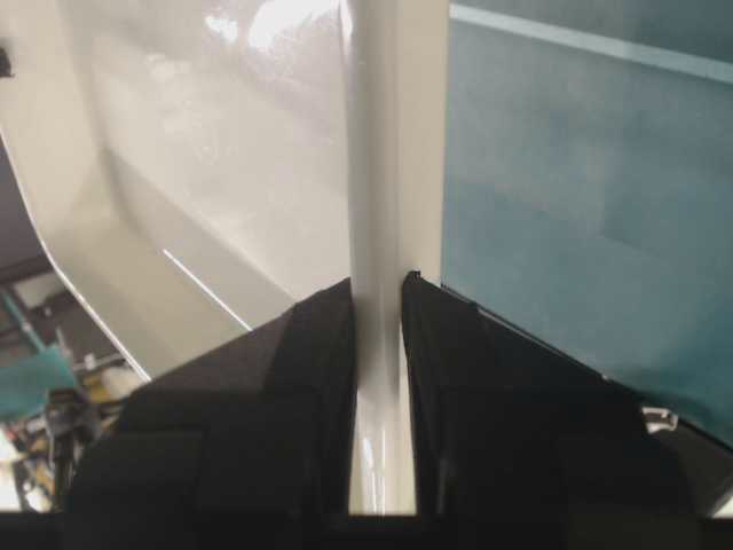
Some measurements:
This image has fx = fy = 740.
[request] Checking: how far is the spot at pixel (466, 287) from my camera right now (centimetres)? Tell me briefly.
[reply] Maybe 81.5 cm.
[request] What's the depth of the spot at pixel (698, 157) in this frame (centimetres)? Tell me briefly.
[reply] It's roughly 53.5 cm from the lens.
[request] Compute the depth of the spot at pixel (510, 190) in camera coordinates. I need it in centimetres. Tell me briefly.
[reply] I'd estimate 70.8 cm.
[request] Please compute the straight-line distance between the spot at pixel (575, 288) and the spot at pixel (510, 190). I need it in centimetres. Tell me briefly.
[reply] I'd say 10.9 cm.
